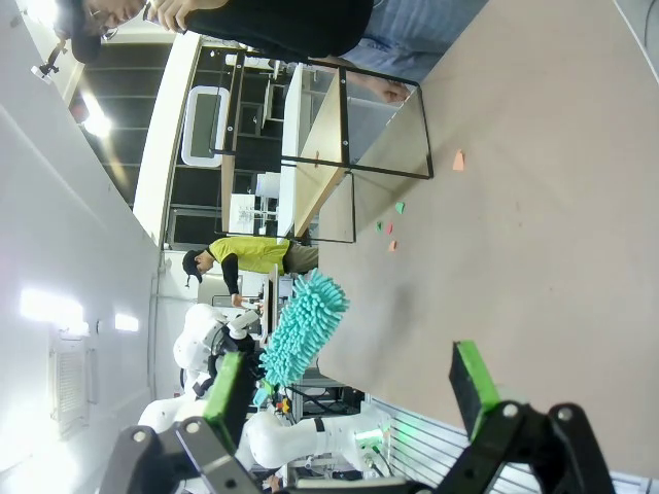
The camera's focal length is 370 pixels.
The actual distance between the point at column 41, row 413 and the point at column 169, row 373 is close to 3.15 m.
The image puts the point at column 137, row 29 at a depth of 4.52 m.
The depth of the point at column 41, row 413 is 1.90 m.
